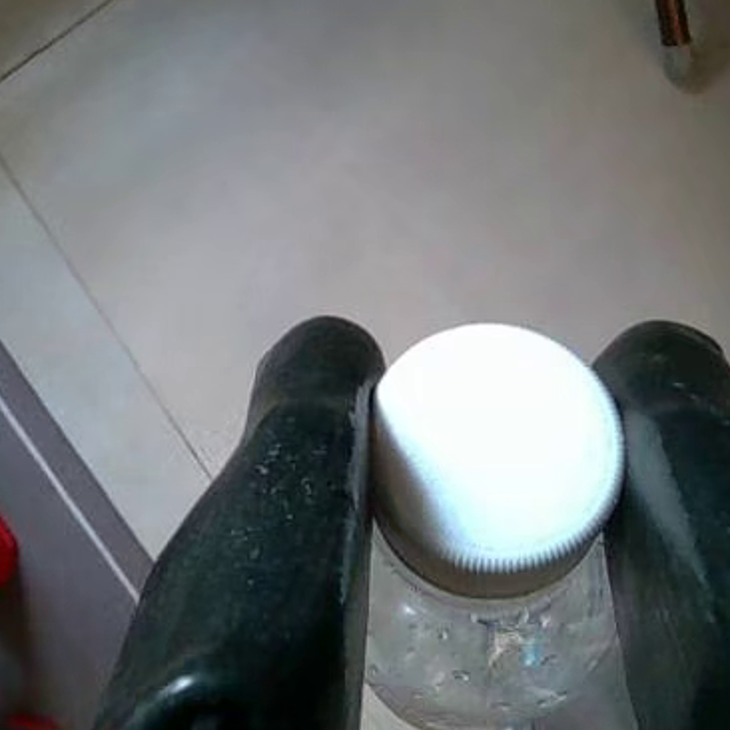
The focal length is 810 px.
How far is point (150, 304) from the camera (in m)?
0.670
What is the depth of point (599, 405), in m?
0.082
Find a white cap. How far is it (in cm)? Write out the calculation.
Pixel: (495, 425)
Endpoints: (494, 596), (501, 326)
Size in the image = sqrt((501 - 494)**2 + (596 - 326)**2) = 270 px
Physical size ~ 2.8 cm
Depth = focal length * physical size / size in the image = 810 * 2.8 / 270 = 8.4 cm
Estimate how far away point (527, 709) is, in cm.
11.5
